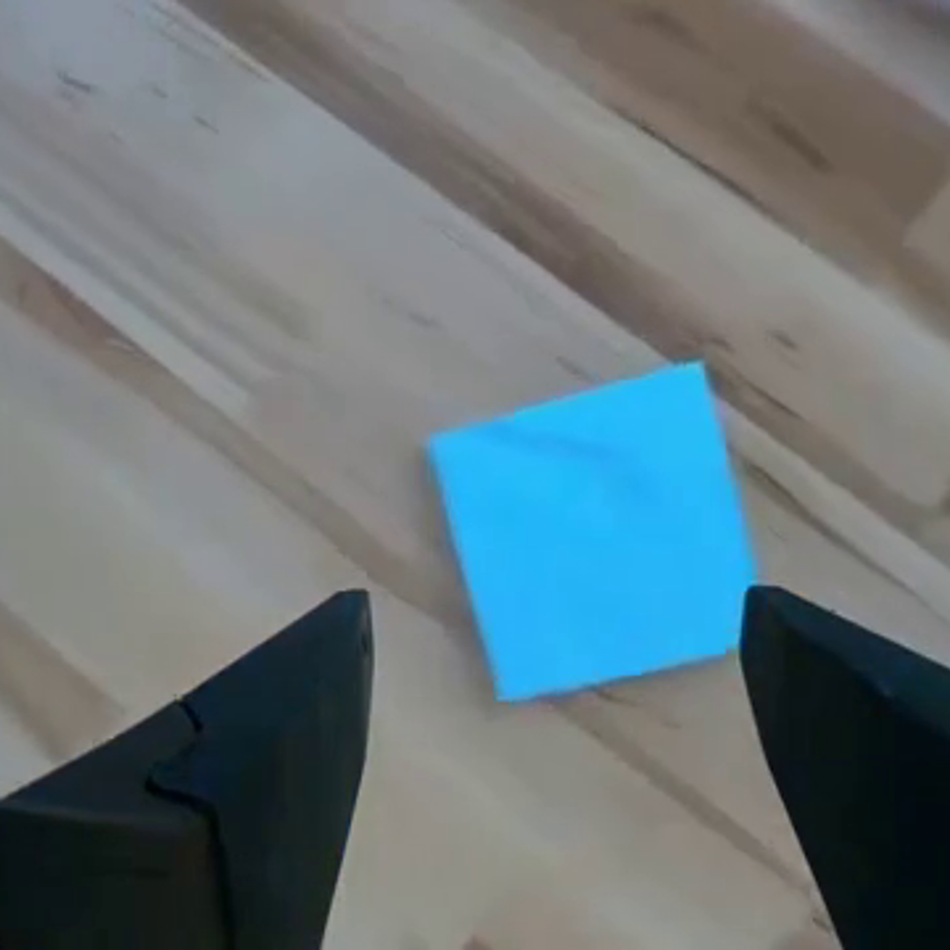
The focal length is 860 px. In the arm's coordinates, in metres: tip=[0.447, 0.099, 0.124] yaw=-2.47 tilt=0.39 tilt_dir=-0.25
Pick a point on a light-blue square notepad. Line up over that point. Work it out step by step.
Light-blue square notepad: at (587, 484)
Spot straight below the gripper: (637, 523)
Offset right in the picture ≈ -0.013 m
Offset up in the picture ≈ 0.010 m
Picture right, in the arm's axes = (cos(yaw), sin(yaw)) = (cos(-2.47), sin(-2.47)) = (-0.783, -0.622)
Picture up, in the arm's axes = (-sin(yaw), cos(yaw)) = (0.622, -0.783)
Move = offset right × picture right + offset up × picture up = -0.013 × (-0.783, -0.622) + 0.010 × (0.622, -0.783) = (0.016, 0.000) m
New position = tip + move = (0.447, 0.099) + (0.016, 0.000) = (0.463, 0.099) m
Length of the move = √(0.016² + 0.000²) = 0.016 m
Lined up to begin with (within 0.02 m)? 0.016 < 0.02, so yes
